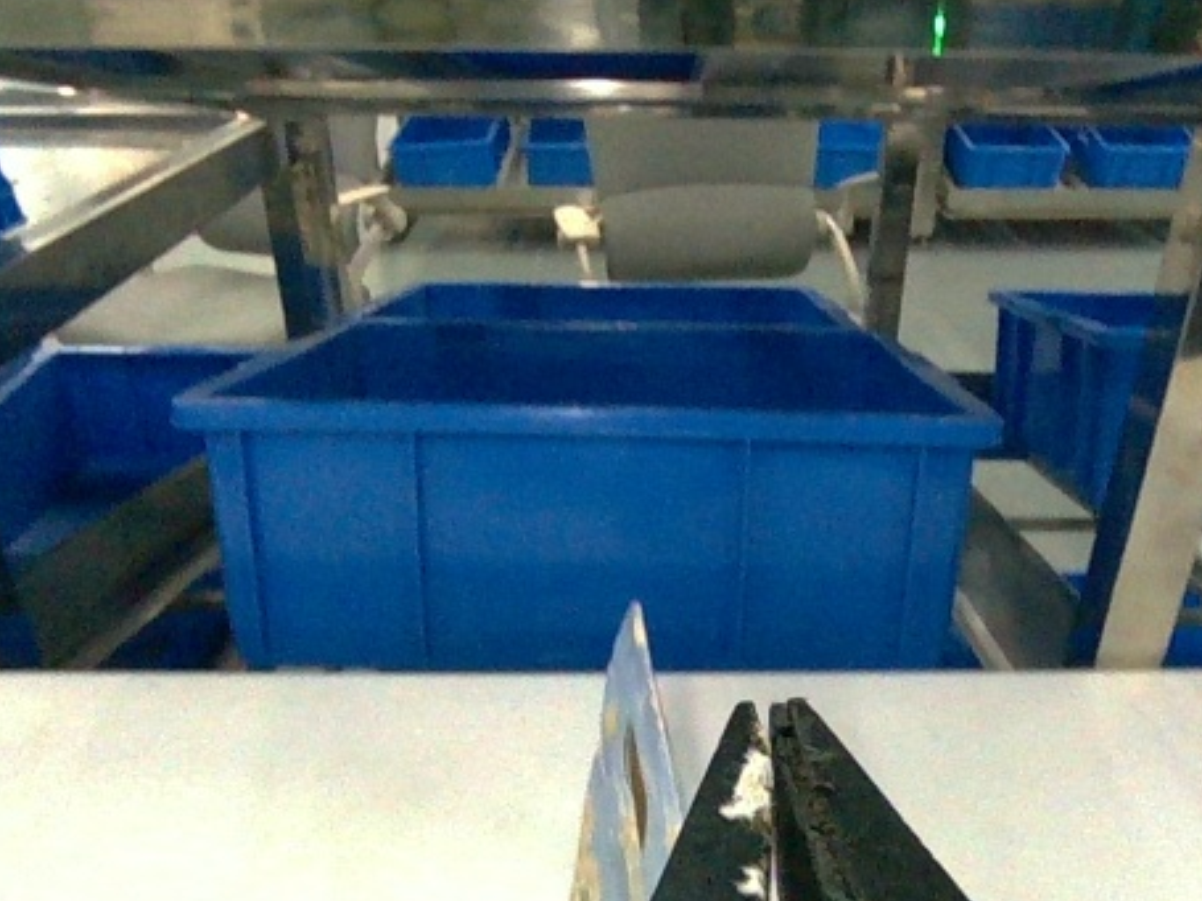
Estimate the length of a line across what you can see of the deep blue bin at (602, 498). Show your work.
Actual span ≈ 42.8 cm
Endpoints: (216, 489), (966, 507)
Apparent span = √((966 − 216)² + (507 − 489)²) = 750 px
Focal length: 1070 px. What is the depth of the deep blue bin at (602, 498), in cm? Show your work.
Distance = focal length × actual span ÷ apparent span = 1070 × 42.8 ÷ 750 = 61.1 cm
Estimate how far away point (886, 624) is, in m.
0.638
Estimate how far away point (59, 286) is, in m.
0.727
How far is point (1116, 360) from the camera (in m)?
0.936
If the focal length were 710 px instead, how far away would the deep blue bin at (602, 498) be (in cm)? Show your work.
Distance = focal length × actual span ÷ apparent span = 710 × 42.8 ÷ 750 = 40.5 cm
